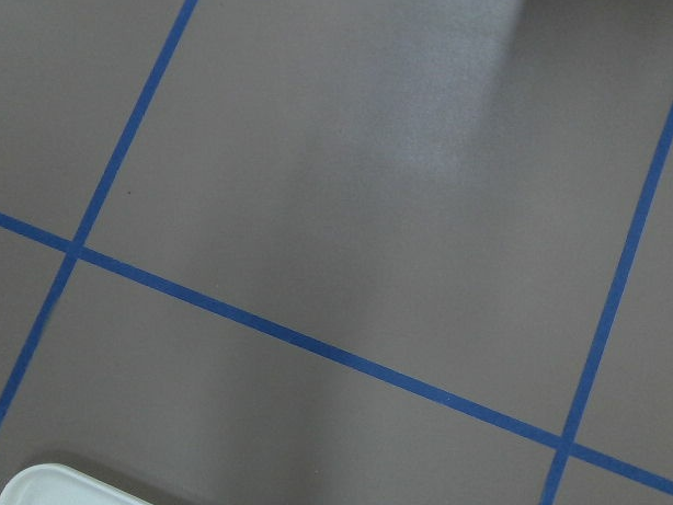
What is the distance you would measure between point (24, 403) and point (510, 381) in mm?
371

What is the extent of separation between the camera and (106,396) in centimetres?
38.6

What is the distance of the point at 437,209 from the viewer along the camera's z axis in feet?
1.320

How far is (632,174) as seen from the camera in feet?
1.328

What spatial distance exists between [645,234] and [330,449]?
11.77 inches

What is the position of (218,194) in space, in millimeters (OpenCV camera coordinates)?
(-94, -46, 404)

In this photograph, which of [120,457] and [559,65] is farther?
[559,65]

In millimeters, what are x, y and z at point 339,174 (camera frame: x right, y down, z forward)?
(2, -63, 405)

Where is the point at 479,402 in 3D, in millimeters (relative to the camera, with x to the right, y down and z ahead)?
(109, 115, 386)

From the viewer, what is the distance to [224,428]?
38.4cm

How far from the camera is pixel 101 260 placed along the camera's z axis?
398 millimetres

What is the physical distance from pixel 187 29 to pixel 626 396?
456 mm

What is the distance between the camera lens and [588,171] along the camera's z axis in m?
0.405

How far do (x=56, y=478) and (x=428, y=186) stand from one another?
357 millimetres

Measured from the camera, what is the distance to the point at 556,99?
412mm

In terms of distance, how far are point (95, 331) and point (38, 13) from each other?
10.60 inches

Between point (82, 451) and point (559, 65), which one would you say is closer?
point (82, 451)

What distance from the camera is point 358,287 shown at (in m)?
0.395

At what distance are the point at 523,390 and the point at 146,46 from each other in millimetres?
409

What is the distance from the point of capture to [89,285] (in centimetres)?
39.6
